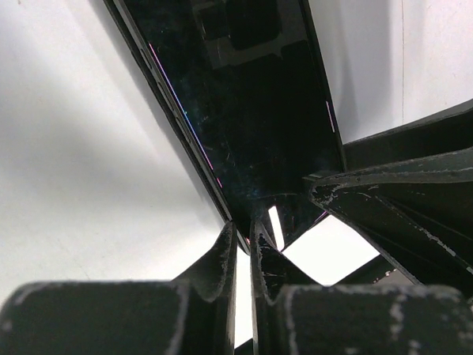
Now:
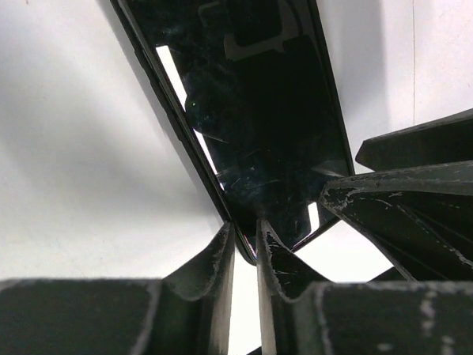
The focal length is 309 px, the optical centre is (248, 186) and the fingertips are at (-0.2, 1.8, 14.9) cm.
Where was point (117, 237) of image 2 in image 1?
[117, 235]
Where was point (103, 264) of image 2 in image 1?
[105, 262]
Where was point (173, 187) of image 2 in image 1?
[172, 185]
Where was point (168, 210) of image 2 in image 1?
[166, 207]
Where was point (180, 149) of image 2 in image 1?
[179, 148]
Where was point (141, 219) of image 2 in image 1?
[141, 217]
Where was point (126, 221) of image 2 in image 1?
[125, 220]
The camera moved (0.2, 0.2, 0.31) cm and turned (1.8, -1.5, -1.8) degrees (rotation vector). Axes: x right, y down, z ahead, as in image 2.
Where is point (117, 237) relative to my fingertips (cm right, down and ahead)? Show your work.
Same point in image 1: (117, 235)
Lens distortion: small
Without the rotation = (117, 235) rotated by (-1.8, 1.5, 1.8) degrees = (124, 240)
Parallax in x = 124 - 117 = 7 px, too small to triangulate
Estimated depth ~ 13.2 cm
Right of the camera = (x - centre x) * depth / focal length = (117 - 248) * 13.2 / 309 = -5.6 cm
Down from the camera = (y - centre y) * depth / focal length = (237 - 186) * 13.2 / 309 = 2.2 cm
From the fingertips = (right, down, depth) - fingertips = (-5.6, 2.2, 13.2) - (-0.2, 1.8, 14.9) = (-5.4, 0.4, -1.7) cm
Would the fingertips close on that exact spot? no
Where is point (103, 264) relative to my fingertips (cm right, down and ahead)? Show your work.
Same point in image 1: (105, 262)
Lens distortion: small
Without the rotation = (105, 262) rotated by (-1.8, 1.5, 1.8) degrees = (111, 267)
Parallax in x = 111 - 103 = 8 px, too small to triangulate
Estimated depth ~ 13.3 cm
Right of the camera = (x - centre x) * depth / focal length = (103 - 248) * 13.3 / 309 = -6.2 cm
Down from the camera = (y - centre y) * depth / focal length = (264 - 186) * 13.3 / 309 = 3.4 cm
From the fingertips = (right, down, depth) - fingertips = (-6.2, 3.4, 13.3) - (-0.2, 1.8, 14.9) = (-6.0, 1.6, -1.6) cm
Would the fingertips close on that exact spot? no
